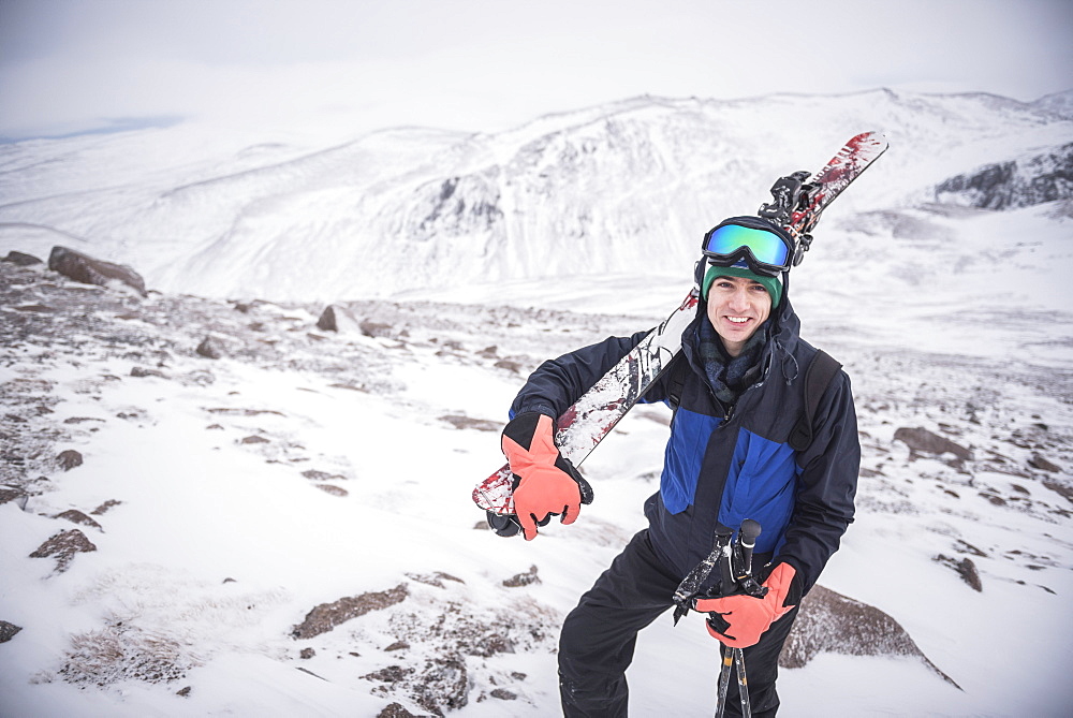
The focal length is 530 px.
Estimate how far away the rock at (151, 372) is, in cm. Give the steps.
Opposite edges: (129, 374), (166, 375)
Physical size: about 38.0 cm
Size in pixels = sqrt((166 - 129)^2 + (375 - 374)^2) = 37 px
Distance = focal length * physical size / size in pixels = 530 * 38.0 / 37 = 544.3 cm
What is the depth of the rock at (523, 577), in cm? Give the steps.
Opposite edges: (502, 583), (538, 574)
Physical size: about 21.3 cm
Size in pixels = sqrt((538 - 502)^2 + (583 - 574)^2) = 37 px
Distance = focal length * physical size / size in pixels = 530 * 21.3 / 37 = 305.1 cm
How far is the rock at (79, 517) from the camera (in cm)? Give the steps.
Opposite edges: (54, 515), (101, 527)
Physical size: about 24.4 cm
Size in pixels = sqrt((101 - 54)^2 + (527 - 515)^2) = 49 px
Distance = focal length * physical size / size in pixels = 530 * 24.4 / 49 = 263.9 cm
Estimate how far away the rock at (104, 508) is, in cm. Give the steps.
Opposite edges: (92, 515), (118, 499)
Physical size: about 16.2 cm
Size in pixels = sqrt((118 - 92)^2 + (515 - 499)^2) = 31 px
Distance = focal length * physical size / size in pixels = 530 * 16.2 / 31 = 277.0 cm
